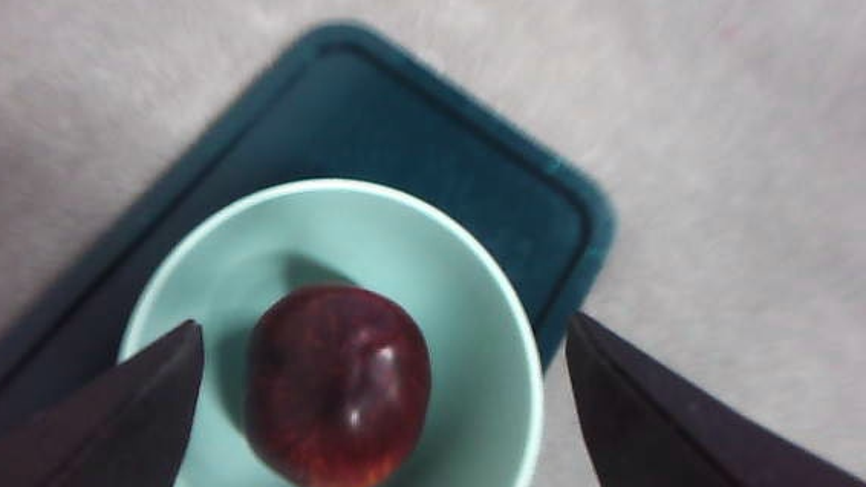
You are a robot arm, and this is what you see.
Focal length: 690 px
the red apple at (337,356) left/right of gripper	left
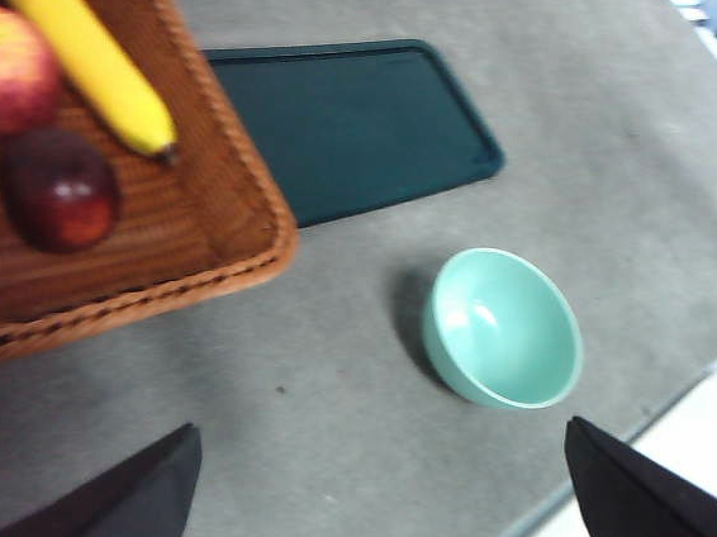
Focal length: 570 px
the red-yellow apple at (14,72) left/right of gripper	left
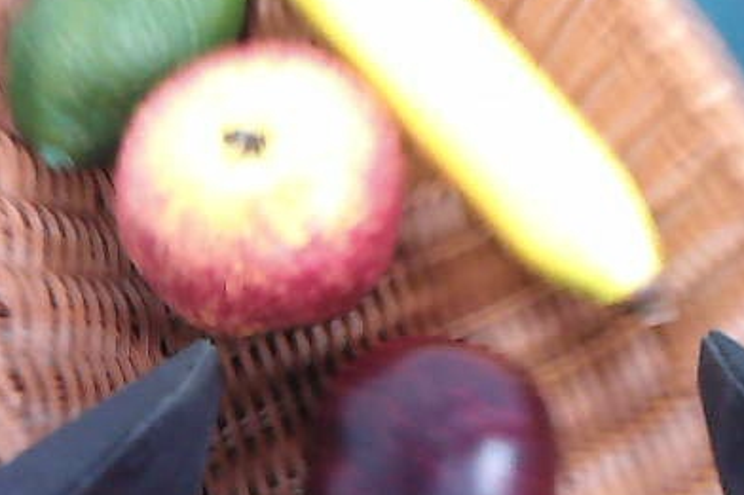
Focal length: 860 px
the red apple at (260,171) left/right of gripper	left
